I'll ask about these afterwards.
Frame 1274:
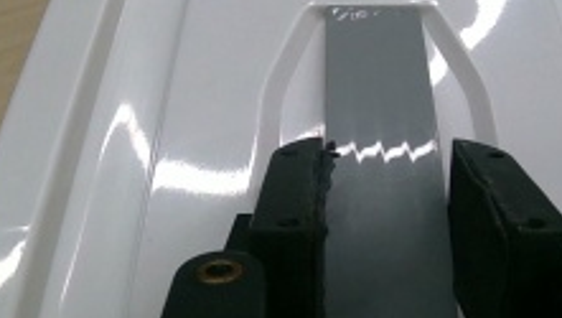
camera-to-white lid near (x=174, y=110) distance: 18.4 cm
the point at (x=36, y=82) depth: 18.2 cm
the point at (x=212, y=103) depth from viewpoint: 18.2 cm
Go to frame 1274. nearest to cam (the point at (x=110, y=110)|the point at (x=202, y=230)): the point at (x=202, y=230)
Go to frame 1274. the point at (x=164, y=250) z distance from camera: 15.5 cm
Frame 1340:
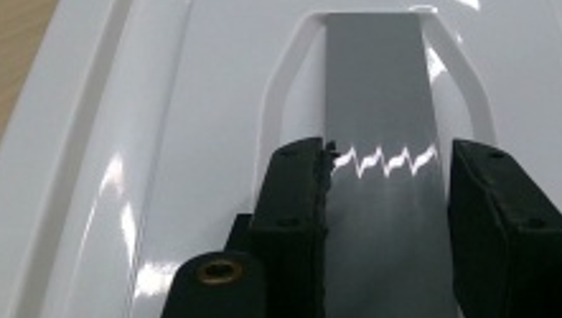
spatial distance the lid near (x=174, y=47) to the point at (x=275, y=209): 13.1 cm
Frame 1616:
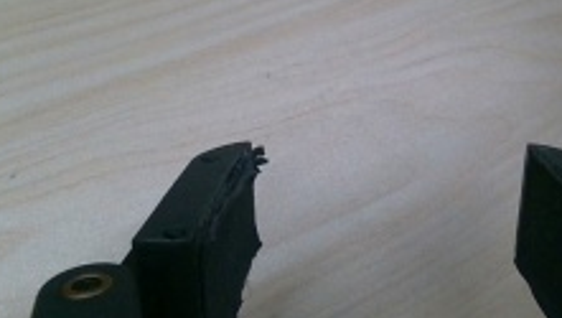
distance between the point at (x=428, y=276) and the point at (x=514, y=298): 2.0 cm
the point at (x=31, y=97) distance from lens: 14.6 cm
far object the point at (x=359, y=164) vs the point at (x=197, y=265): the point at (x=359, y=164)
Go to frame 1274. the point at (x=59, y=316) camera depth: 14.2 cm
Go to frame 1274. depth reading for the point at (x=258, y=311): 6.5 cm
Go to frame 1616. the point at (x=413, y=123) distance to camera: 14.1 cm
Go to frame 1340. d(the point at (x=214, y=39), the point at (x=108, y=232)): 7.7 cm
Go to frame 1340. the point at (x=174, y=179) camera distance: 17.2 cm
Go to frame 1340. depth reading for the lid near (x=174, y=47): 20.1 cm
